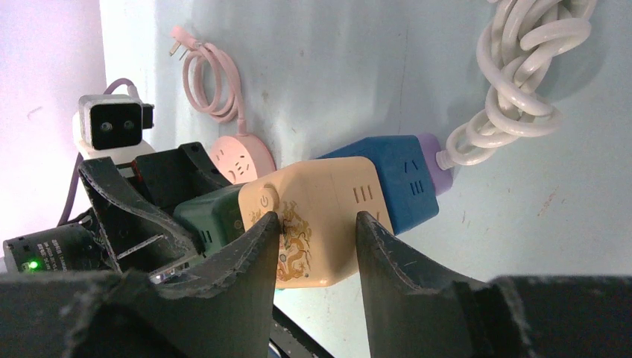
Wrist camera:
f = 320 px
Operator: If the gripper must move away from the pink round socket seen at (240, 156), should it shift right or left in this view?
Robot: Right.
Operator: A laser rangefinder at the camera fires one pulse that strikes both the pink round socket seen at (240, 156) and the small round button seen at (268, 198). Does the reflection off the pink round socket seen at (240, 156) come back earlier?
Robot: No.
